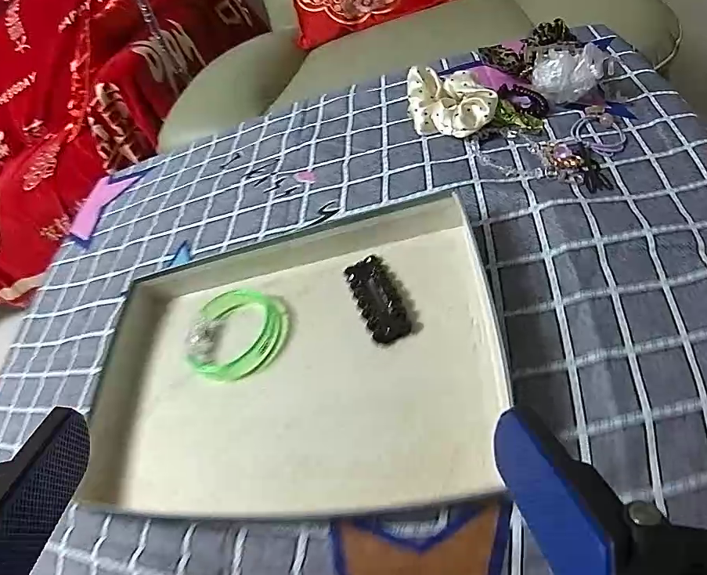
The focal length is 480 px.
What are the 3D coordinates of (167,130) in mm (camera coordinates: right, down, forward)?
(-359, -309, 856)

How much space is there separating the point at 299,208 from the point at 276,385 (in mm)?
183

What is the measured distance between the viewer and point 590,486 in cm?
7.6

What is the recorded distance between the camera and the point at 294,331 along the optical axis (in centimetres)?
34.2

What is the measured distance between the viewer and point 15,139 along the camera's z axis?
1539 millimetres

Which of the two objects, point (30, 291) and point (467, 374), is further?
point (30, 291)

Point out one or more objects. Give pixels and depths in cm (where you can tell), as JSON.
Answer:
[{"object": "cream tray", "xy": [303, 461], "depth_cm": 27.8}, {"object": "green bangle", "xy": [243, 332]}, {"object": "black hair clip", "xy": [381, 299], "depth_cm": 32.7}]

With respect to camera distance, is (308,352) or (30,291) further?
(30,291)

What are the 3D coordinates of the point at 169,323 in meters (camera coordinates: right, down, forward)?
(-0.159, 0.032, 0.396)

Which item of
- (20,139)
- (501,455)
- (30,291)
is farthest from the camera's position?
(20,139)

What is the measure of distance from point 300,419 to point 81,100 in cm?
119.1

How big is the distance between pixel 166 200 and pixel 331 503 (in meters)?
0.427

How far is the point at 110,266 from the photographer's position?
497 millimetres

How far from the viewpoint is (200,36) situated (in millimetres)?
1237

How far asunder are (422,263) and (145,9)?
942mm

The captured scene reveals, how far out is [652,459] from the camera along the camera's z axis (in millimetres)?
208

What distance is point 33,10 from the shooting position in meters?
1.267

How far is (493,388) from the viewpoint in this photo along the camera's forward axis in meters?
0.268
